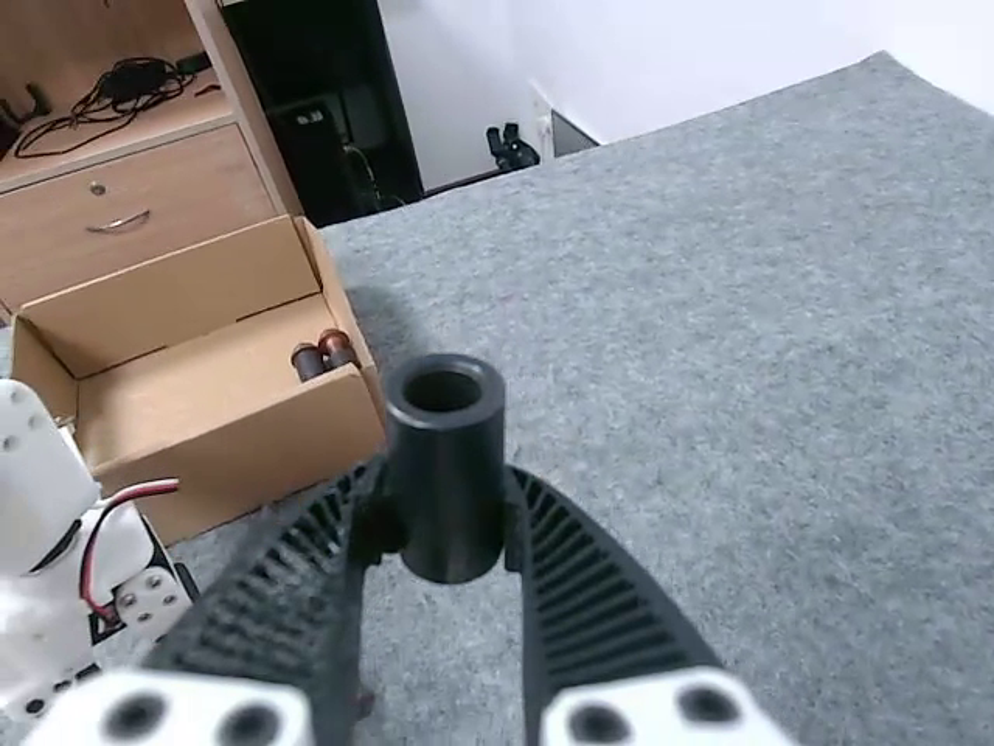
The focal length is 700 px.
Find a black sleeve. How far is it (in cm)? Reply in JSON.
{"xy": [446, 443], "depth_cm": 11.1}
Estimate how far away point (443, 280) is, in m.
0.507
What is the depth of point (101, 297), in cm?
46.2
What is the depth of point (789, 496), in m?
0.333
